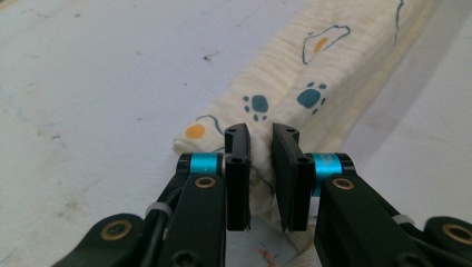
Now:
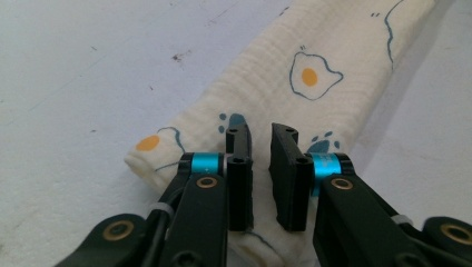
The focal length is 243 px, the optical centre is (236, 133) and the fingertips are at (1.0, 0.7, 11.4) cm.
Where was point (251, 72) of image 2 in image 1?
[267, 64]
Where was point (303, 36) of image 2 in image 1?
[309, 26]
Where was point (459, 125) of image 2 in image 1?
[471, 109]
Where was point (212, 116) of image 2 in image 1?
[237, 99]
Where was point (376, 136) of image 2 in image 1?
[386, 120]
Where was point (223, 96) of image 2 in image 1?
[244, 83]
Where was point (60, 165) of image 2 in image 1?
[115, 145]
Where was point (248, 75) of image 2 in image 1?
[265, 66]
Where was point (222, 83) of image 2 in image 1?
[243, 74]
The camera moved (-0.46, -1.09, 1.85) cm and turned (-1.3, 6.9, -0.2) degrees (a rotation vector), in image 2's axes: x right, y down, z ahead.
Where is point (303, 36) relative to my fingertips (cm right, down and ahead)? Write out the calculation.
In image 1: (309, 26)
Lens distortion: too large to triangulate
Estimated depth ≈ 15.4 cm
Right of the camera = (x - centre x) × depth / focal length = (303 - 236) × 15.4 / 243 = 4.2 cm
Down from the camera = (y - centre y) × depth / focal length = (36 - 133) × 15.4 / 243 = -6.1 cm
From the fingertips = (right, down, depth) - fingertips = (4.2, -6.1, 15.4) - (1.0, 0.7, 11.4) = (3.2, -6.8, 4.0) cm
Between the fingers? no
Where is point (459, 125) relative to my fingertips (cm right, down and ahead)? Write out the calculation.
In image 1: (471, 109)
Lens distortion: small
With the camera's turn undone = (471, 109) rotated by (1.3, -6.9, 0.2) degrees = (421, 107)
Disparity in x = 421 - 459 = -38 px
Pixels from centre = 421 - 236 = 185 px
Depth = (focal length × move right - pixels from centre × move ahead) / disparity = (243 × (-0.46) - 185 × 1.85) / (-38) = (-111.78 - 342.25) / (-38) = -454.03 / (-38) = 11.9 cm
Right of the camera ≈ 11.1 cm
Down from the camera ≈ -0.4 cm
From the fingertips = (right, down, depth) - fingertips = (11.1, -0.4, 11.9) - (1.0, 0.7, 11.4) = (10.1, -1.1, 0.5) cm
Between the fingers? no
